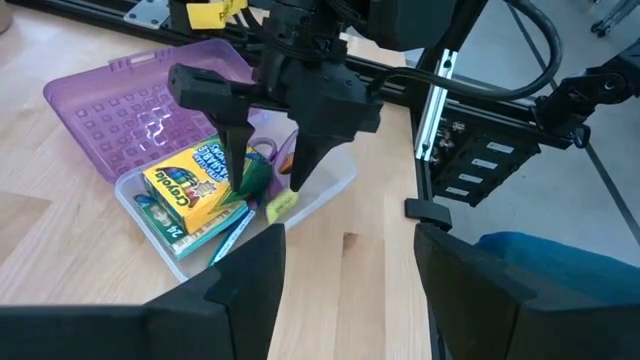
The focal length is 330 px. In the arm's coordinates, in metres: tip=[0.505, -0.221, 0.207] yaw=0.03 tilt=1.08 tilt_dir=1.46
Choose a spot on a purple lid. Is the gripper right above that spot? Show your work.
Purple lid: at (130, 105)
Spot straight below the gripper: below the image
Offset right in the image ≈ -0.191 m
Offset up in the image ≈ 0.246 m
Image right, in the arm's axes = (cos(yaw), sin(yaw)) = (cos(0.03), sin(0.03)) = (1.000, 0.030)
Image up, in the arm's axes = (-sin(yaw), cos(yaw)) = (-0.030, 1.000)
Move = offset right · image right + offset up · image up = -0.191 · (1.000, 0.030) + 0.246 · (-0.030, 1.000) = (-0.198, 0.240) m
Target = tip + move = (0.505, -0.221) + (-0.198, 0.240) = (0.307, 0.019) m
Distance to move = √((-0.198)² + 0.240²) = 0.311 m
Lined up (within 0.02 m)? 0.311 ≥ 0.02, so no
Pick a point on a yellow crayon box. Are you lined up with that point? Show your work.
Yellow crayon box: at (190, 190)
Spot straight below the gripper: below the image
Offset right in the image ≈ -0.093 m
Offset up in the image ≈ 0.126 m
Image right, in the arm's axes = (cos(yaw), sin(yaw)) = (cos(0.03), sin(0.03)) = (1.000, 0.030)
Image up, in the arm's axes = (-sin(yaw), cos(yaw)) = (-0.030, 1.000)
Move = offset right · image right + offset up · image up = -0.093 · (1.000, 0.030) + 0.126 · (-0.030, 1.000) = (-0.097, 0.123) m
Target = tip + move = (0.505, -0.221) + (-0.097, 0.123) = (0.408, -0.098) m
Distance to move = √((-0.097)² + 0.123²) = 0.157 m
Lined up (within 0.02 m)? 0.157 ≥ 0.02, so no
